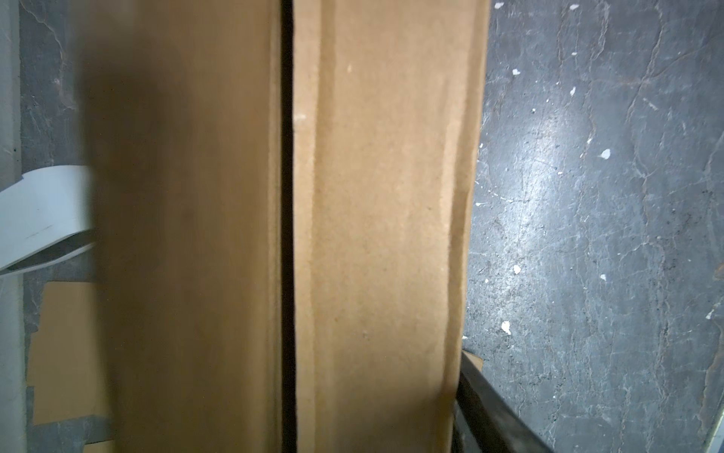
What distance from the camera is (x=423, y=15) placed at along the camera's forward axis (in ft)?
0.191

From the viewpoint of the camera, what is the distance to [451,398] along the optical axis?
0.224ft

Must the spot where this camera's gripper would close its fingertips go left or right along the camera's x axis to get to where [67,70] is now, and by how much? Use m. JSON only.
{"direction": "left", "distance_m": 0.285}

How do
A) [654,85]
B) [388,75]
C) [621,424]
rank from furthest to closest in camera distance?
[621,424] → [654,85] → [388,75]

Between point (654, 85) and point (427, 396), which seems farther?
point (654, 85)

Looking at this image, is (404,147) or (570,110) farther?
(570,110)

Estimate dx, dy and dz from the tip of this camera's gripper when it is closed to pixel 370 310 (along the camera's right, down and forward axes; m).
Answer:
(0.003, -0.027, -0.027)

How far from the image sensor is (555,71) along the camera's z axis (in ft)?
0.672

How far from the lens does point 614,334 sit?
0.225 meters

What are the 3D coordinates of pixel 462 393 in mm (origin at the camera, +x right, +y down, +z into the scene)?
(27, 44, 67)

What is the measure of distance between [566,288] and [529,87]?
16.5cm

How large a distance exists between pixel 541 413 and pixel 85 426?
0.498m

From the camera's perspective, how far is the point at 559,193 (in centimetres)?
21.5

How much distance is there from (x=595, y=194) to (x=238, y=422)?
28.0 centimetres

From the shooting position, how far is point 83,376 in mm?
278

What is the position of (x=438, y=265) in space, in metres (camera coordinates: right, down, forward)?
(0.020, 0.013, 0.067)

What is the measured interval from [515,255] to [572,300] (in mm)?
63

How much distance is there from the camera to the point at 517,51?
0.205 m

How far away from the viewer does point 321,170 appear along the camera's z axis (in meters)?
0.062

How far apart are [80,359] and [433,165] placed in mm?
415

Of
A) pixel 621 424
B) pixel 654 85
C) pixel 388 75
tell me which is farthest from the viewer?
pixel 621 424

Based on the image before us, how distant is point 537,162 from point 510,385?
194 millimetres

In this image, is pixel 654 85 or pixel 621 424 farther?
pixel 621 424

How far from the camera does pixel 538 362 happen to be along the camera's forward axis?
23.4cm

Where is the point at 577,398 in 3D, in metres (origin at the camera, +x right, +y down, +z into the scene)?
(0.200, 0.159, 0.235)

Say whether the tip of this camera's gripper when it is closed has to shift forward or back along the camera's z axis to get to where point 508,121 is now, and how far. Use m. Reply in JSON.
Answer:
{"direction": "forward", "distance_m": 0.118}

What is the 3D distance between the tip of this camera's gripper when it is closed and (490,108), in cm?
20.9
